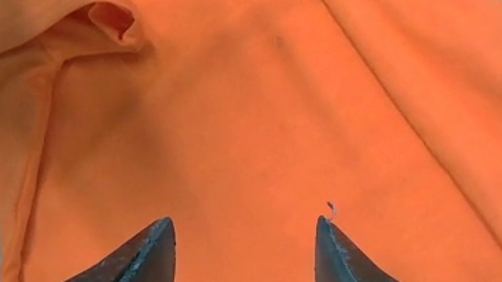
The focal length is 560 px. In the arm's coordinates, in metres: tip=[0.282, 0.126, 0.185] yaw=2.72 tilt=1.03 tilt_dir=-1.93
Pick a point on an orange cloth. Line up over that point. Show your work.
Orange cloth: pixel (233, 33)
Going straight down, the gripper lands at: (285, 242)
Offset right in the picture ~ -0.031 m
Offset up in the picture ~ 0.125 m
Picture right, in the arm's axes = (cos(yaw), sin(yaw)) = (cos(2.72), sin(2.72)) = (-0.912, 0.409)
Picture up, in the arm's axes = (-sin(yaw), cos(yaw)) = (-0.409, -0.912)
Move = offset right * picture right + offset up * picture up = -0.031 * (-0.912, 0.409) + 0.125 * (-0.409, -0.912) = (-0.023, -0.127) m
Target = tip + move = (0.282, 0.126) + (-0.023, -0.127) = (0.259, -0.001) m
Distance to move = sqrt((-0.023)**2 + (-0.127)**2) = 0.129 m
Lined up to begin with (within 0.02 m)? 0.129 >= 0.02, so no
